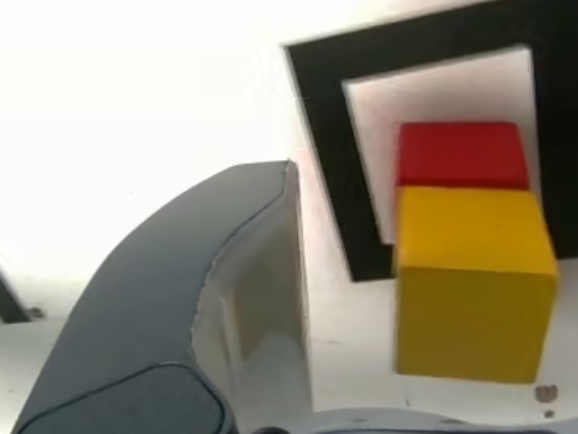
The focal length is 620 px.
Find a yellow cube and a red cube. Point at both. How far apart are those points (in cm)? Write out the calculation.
Yellow cube: at (475, 282), depth ~ 15.6 cm
Red cube: at (462, 154), depth ~ 19.7 cm
Difference across the image ~ 3.8 cm
Depth difference = 19.7 - 15.6 = 4.1 cm
Total distance = sqrt(difference across the image**2 + depth difference**2) = sqrt(3.8**2 + 4.1**2) = 5.6 cm
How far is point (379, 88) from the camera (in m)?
0.21
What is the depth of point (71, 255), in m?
0.29
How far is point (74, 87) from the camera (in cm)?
23.5
